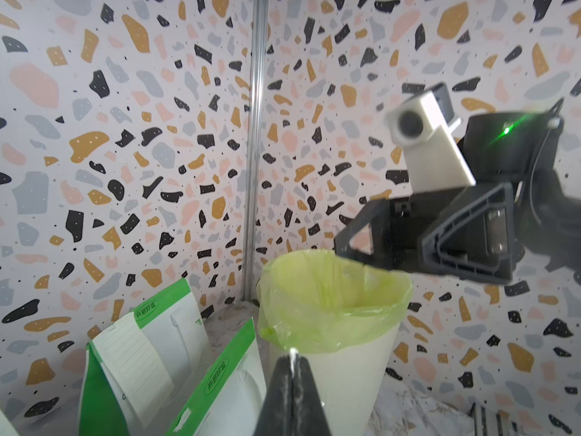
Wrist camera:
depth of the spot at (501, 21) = 0.516 metres
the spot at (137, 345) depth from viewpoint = 0.380 metres
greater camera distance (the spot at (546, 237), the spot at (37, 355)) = the spot at (37, 355)
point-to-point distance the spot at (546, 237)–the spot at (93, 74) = 0.689 metres
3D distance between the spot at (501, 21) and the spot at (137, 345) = 0.858 metres
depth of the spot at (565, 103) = 0.475 metres
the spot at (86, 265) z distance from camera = 0.524 metres
